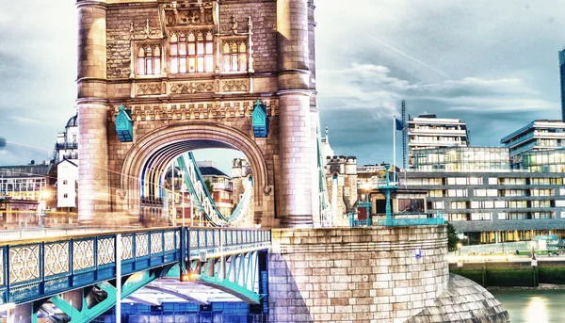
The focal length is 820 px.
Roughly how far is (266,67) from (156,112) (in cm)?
554

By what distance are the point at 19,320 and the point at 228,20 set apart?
28301 millimetres

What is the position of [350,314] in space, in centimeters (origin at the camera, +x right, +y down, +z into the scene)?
(280, 625, 3366)

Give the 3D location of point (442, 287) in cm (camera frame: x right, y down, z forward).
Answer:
(721, 570, 3712)

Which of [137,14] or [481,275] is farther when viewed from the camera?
[481,275]

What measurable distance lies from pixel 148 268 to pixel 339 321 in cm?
1703

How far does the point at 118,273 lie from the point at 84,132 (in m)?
23.9

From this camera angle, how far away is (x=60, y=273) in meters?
13.6

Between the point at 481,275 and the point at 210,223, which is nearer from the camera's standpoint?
the point at 210,223

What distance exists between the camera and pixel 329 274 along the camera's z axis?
1341 inches

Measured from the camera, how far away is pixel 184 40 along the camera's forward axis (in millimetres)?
39281

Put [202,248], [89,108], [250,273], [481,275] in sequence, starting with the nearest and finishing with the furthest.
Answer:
[202,248]
[250,273]
[89,108]
[481,275]

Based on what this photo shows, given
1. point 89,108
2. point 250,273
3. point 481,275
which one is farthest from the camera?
point 481,275

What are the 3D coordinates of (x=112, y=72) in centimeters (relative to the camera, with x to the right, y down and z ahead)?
(-804, -419, 3888)

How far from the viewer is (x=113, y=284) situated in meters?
16.2

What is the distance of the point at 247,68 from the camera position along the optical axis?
127 ft

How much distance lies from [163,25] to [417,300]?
1732 cm

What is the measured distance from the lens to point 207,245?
23609mm

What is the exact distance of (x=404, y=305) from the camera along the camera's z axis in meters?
34.6

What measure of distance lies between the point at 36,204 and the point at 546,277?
44291 mm

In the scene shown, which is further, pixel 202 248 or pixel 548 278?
pixel 548 278

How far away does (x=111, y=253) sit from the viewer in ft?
52.3

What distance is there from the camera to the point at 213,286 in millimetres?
25141
